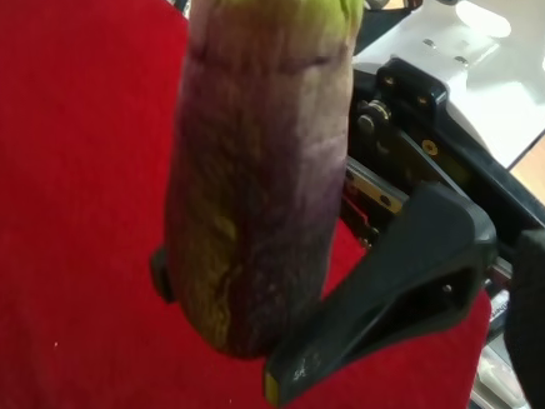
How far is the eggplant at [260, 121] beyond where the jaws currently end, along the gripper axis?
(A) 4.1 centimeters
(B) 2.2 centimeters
A
